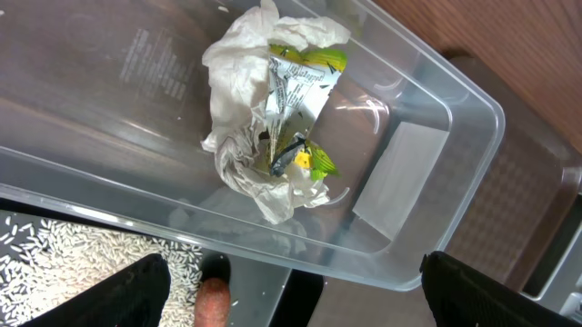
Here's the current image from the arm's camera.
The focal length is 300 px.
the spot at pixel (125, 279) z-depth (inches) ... 3
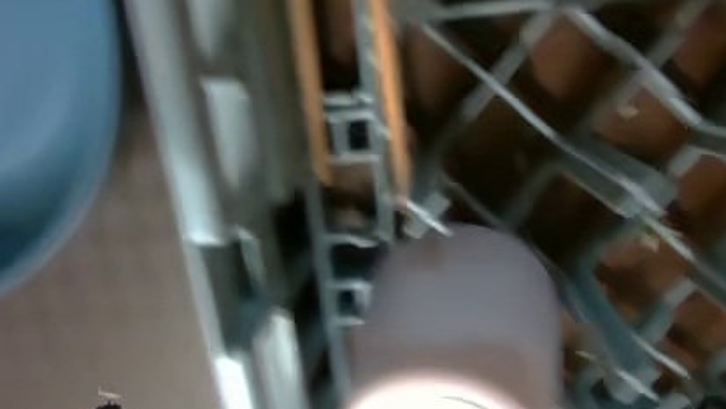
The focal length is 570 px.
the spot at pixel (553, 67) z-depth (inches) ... 9
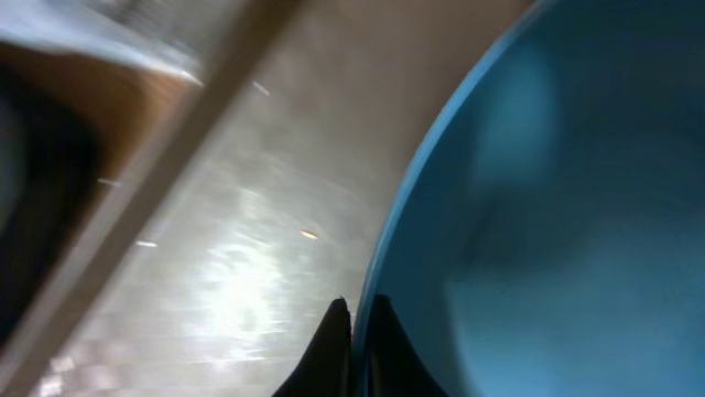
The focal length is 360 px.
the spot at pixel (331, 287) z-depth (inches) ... 6
